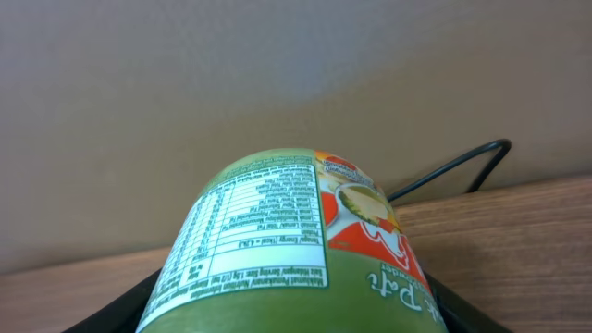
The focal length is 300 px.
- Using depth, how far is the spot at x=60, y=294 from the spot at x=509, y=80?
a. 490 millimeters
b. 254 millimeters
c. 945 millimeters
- a
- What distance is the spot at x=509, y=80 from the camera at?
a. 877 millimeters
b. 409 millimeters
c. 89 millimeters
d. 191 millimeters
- d
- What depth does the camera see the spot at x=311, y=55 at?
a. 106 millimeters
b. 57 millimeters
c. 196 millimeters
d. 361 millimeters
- c
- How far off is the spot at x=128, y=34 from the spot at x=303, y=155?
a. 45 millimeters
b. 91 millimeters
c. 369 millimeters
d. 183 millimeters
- d
